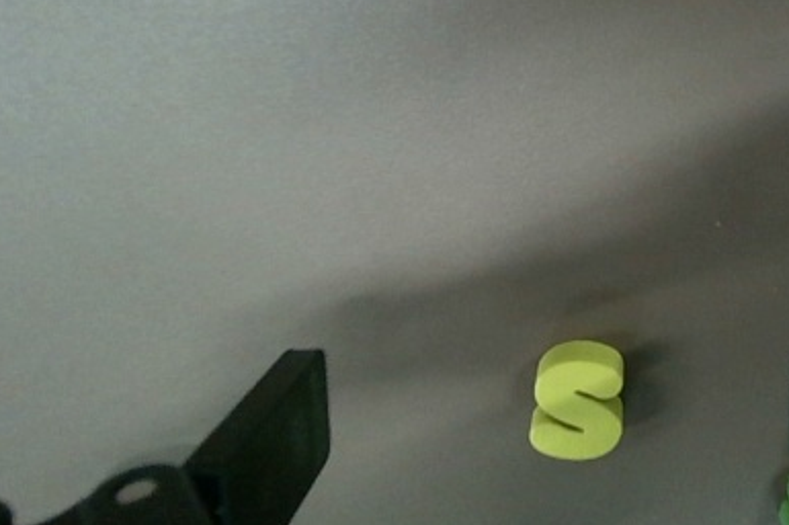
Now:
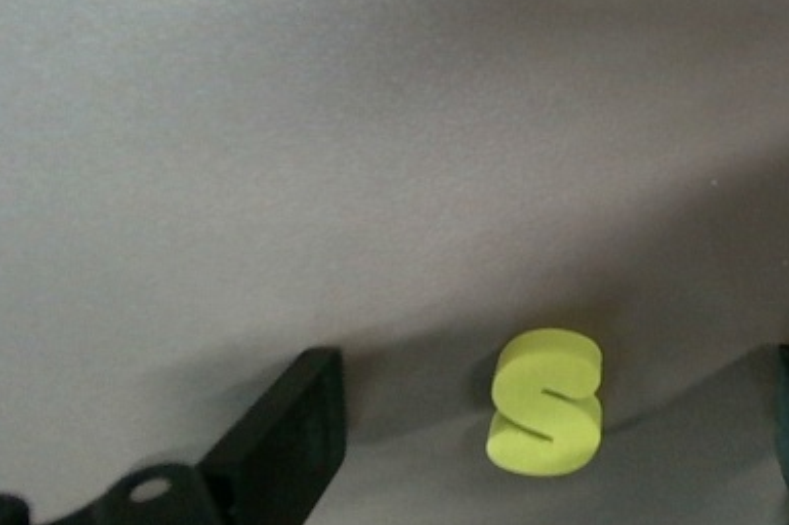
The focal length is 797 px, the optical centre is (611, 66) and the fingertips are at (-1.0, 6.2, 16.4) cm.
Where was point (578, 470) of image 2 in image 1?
[604, 456]
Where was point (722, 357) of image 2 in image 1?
[733, 356]
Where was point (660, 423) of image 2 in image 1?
[677, 416]
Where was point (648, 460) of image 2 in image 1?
[662, 448]
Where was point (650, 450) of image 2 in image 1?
[664, 439]
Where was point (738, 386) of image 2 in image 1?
[748, 384]
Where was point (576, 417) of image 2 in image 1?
[603, 414]
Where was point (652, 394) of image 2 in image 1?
[666, 394]
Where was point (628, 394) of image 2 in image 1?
[646, 394]
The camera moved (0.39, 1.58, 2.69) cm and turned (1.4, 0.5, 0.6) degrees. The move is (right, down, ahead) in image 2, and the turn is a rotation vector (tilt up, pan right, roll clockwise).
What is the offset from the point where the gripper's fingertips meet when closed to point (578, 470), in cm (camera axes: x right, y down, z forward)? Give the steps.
Same point in image 1: (604, 456)
Lens distortion: small
Without the rotation = (604, 456) rotated by (-1.4, -0.5, -0.6) degrees = (601, 481)
Shift in x = 601 - 578 = 23 px
Pixels from centre = 601 - 611 = -10 px
Depth = (focal length * move right - pixels from centre * move ahead) / shift = (797 * 0.39 - (-10) * 2.69) / 23 = (310.83 - (-26.9)) / 23 = 337.73 / 23 = 14.7 cm
Right of the camera = (x - centre x) * depth / focal length = (578 - 611) * 14.7 / 797 = -0.6 cm
Down from the camera = (y - centre y) * depth / focal length = (470 - 66) * 14.7 / 797 = 7.5 cm
Offset = (right, down, depth) - fingertips = (-0.6, 7.5, 14.7) - (-1.0, 6.2, 16.4) = (0.4, 1.3, -1.7) cm
Between the fingers? maybe
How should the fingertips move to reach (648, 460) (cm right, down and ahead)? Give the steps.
Same point in image 1: (662, 448)
Lens distortion: small
Without the rotation = (662, 448) rotated by (-1.4, -0.5, -0.6) degrees = (660, 471)
Shift in x = 660 - 648 = 12 px
Pixels from centre = 660 - 611 = 49 px
Depth = (focal length * move right - pixels from centre * move ahead) / shift = (797 * 0.39 - 49 * 2.69) / 12 = (310.83 - 131.81) / 12 = 179.02 / 12 = 14.9 cm
Right of the camera = (x - centre x) * depth / focal length = (648 - 611) * 14.9 / 797 = 0.7 cm
Down from the camera = (y - centre y) * depth / focal length = (460 - 66) * 14.9 / 797 = 7.4 cm
Offset = (right, down, depth) - fingertips = (0.7, 7.4, 14.9) - (-1.0, 6.2, 16.4) = (1.7, 1.2, -1.5) cm
Between the fingers? maybe
